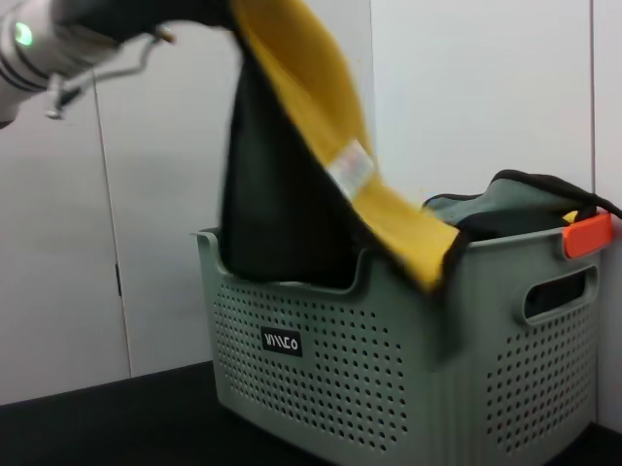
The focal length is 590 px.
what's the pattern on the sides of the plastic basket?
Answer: The sides are covered in a grid of small holes.
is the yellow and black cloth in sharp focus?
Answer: No, it's blurry, most likely from motion.
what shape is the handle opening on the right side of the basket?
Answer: It's a rounded rectangular slot.
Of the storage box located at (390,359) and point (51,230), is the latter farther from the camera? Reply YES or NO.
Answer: YES.
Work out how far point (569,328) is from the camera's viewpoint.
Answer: 18.8 inches.
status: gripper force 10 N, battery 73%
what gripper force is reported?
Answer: The reported gripper force is 10 N.
